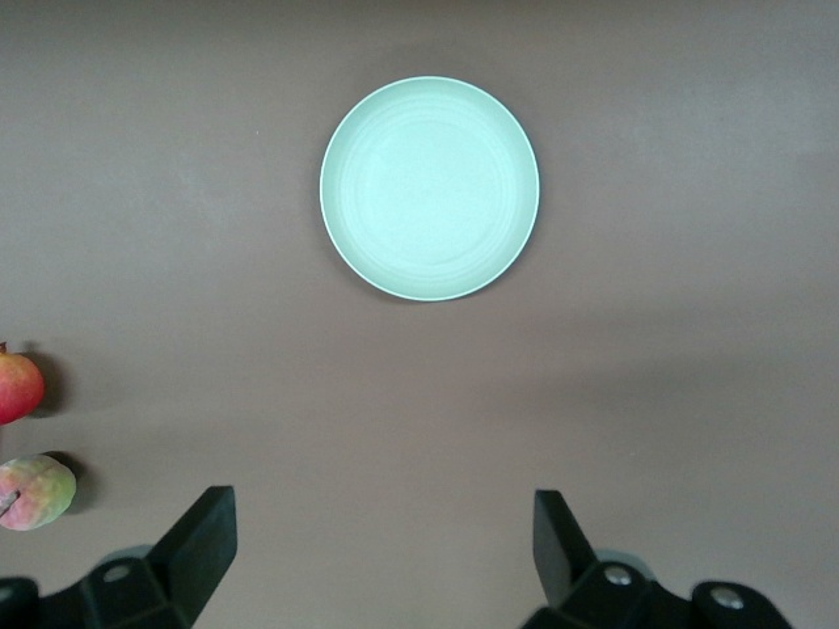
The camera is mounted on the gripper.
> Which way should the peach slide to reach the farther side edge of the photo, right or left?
right
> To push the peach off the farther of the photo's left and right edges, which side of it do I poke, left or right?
left
